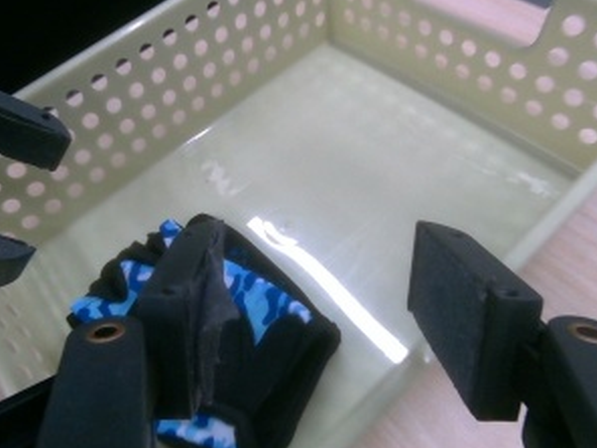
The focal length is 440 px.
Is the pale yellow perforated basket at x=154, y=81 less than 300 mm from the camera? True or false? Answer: true
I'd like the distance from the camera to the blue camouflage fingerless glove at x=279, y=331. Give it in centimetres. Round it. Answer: 19
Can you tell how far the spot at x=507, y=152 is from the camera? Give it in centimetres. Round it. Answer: 25
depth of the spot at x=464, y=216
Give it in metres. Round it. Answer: 0.23
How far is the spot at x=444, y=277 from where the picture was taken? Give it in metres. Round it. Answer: 0.09
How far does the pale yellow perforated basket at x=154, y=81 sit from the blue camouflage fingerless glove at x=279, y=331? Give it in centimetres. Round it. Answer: 15
